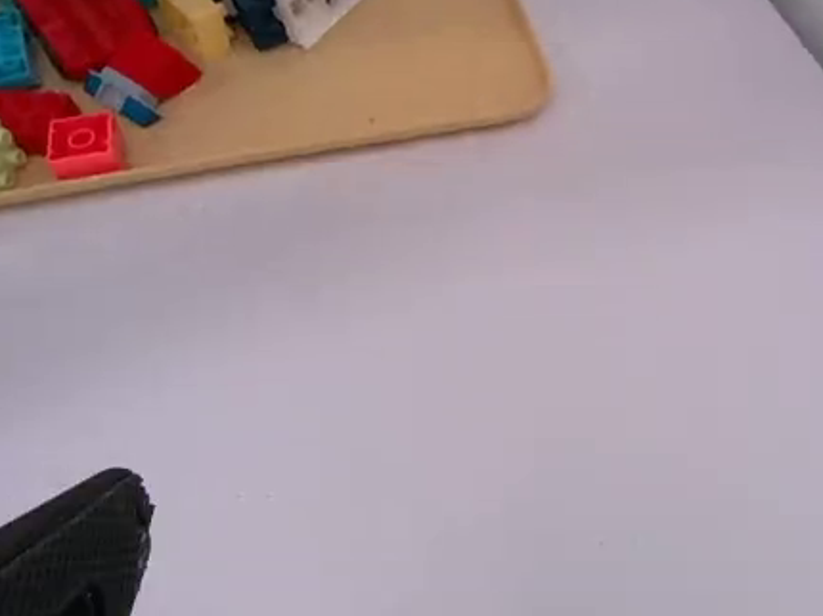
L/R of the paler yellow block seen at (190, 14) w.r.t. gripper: Left.
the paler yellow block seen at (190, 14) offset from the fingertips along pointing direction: 38.7 cm.
